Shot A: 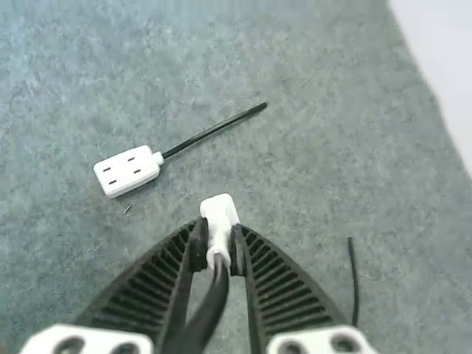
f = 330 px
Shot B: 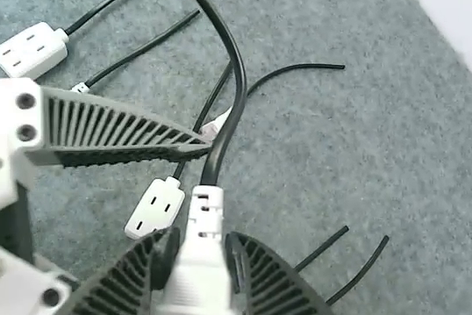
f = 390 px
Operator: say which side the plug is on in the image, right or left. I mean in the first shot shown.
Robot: left
